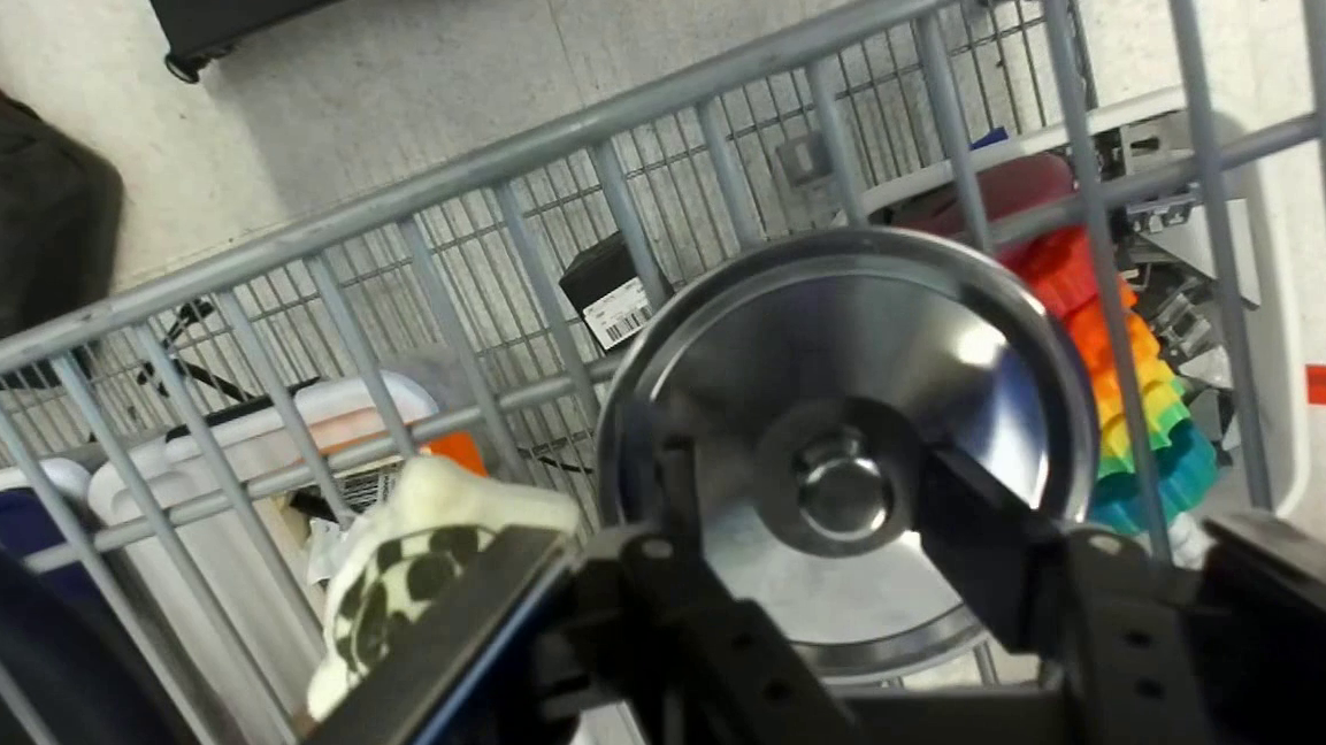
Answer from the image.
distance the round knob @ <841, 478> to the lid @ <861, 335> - 0.03 m
